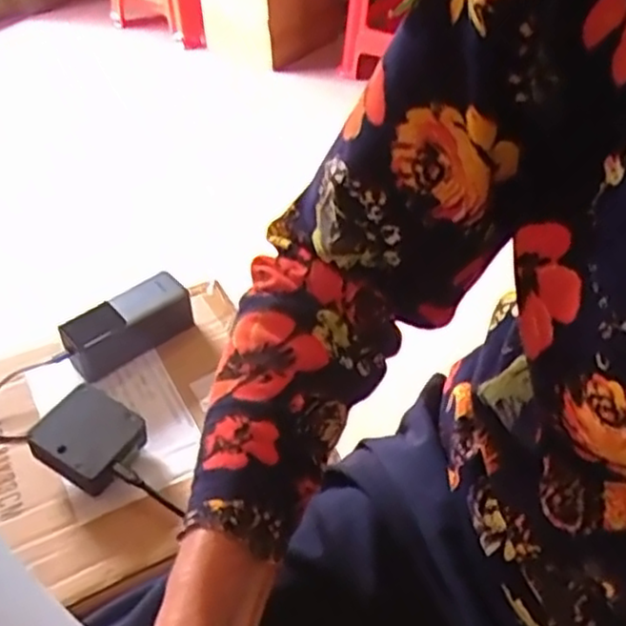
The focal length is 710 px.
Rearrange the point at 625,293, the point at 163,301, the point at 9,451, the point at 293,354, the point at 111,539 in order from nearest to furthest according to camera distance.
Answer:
the point at 625,293
the point at 293,354
the point at 111,539
the point at 9,451
the point at 163,301

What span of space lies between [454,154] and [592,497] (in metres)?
0.171

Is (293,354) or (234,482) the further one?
(293,354)

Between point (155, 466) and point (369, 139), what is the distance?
42.8 centimetres

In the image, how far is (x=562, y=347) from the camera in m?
0.293

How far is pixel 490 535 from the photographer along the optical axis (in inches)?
15.35

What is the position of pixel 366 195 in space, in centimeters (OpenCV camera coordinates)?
(2.5, -5.4, 32.8)

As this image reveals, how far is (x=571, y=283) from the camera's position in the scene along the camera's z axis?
28.4cm

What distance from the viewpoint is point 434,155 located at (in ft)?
0.999

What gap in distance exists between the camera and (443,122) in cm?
29.8

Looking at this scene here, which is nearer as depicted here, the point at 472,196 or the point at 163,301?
the point at 472,196

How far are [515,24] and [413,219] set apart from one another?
0.094 m

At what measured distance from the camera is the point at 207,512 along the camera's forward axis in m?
0.282

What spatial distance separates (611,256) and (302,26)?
2.197 m

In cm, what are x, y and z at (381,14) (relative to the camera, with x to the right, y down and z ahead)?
(20.8, -90.6, 214.5)

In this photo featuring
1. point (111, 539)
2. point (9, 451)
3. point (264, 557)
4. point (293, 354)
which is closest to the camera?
point (264, 557)

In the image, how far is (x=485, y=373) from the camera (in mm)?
413

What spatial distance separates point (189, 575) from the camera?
0.262m

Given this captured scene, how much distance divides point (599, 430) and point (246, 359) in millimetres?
155

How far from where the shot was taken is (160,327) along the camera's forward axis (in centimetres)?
73.8

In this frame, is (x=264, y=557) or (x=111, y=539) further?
(x=111, y=539)

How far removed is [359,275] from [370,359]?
0.046m

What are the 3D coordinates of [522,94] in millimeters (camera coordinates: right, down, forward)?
(82, -86, 278)
